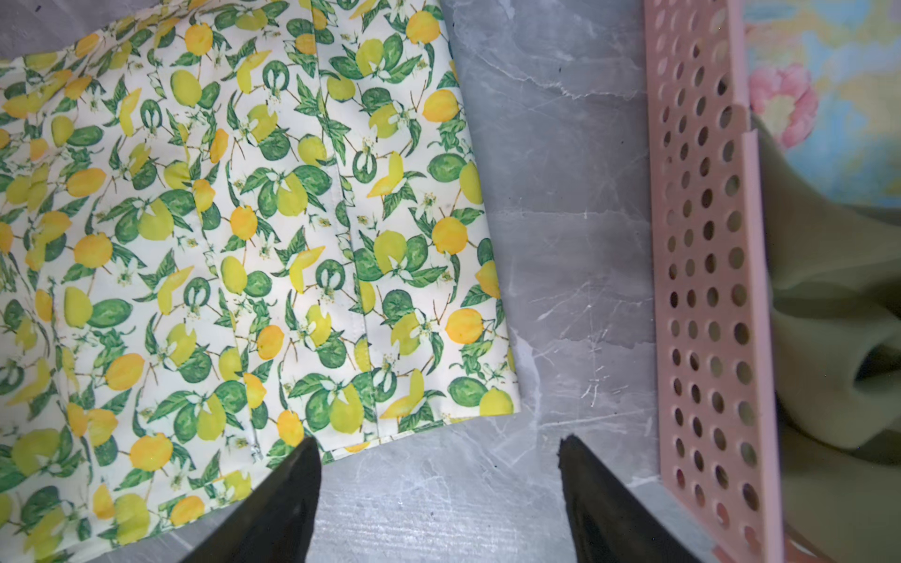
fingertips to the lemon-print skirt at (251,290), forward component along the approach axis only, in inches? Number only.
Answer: 4.7
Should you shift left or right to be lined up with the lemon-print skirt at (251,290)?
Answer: left
